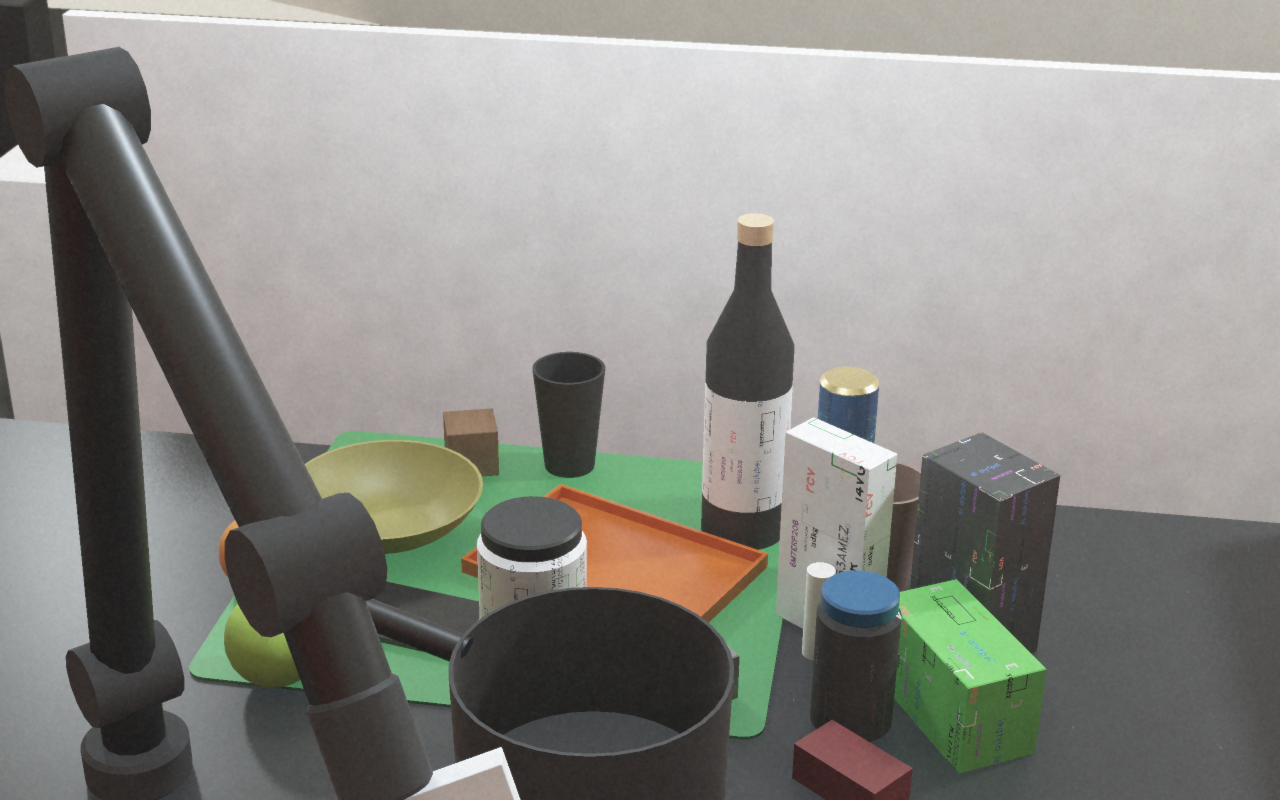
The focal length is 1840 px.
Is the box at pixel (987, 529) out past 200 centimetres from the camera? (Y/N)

N

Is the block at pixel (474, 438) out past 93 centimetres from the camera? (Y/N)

Y

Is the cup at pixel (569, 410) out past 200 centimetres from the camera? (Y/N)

N

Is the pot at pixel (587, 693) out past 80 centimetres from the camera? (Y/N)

Y

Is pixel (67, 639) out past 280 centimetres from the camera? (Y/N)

N

